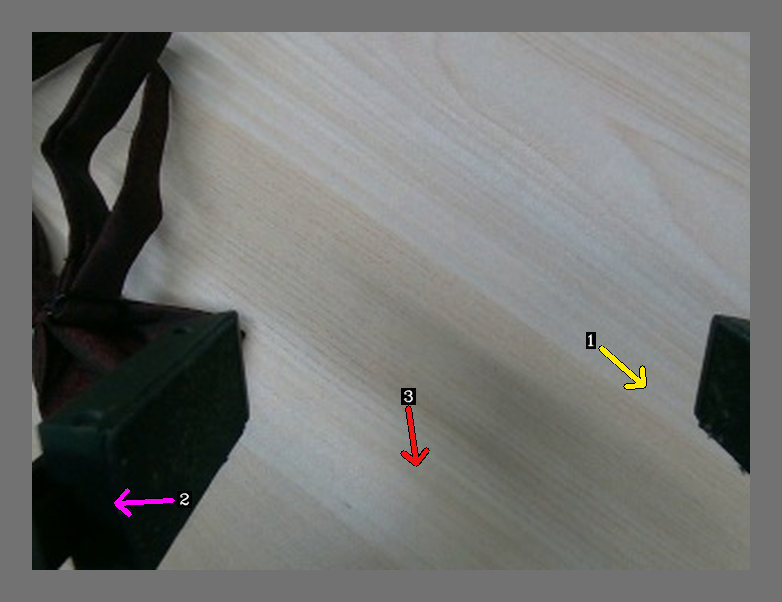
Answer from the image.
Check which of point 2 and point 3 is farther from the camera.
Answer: point 3
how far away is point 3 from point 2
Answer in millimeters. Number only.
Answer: 99
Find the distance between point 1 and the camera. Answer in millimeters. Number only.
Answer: 142
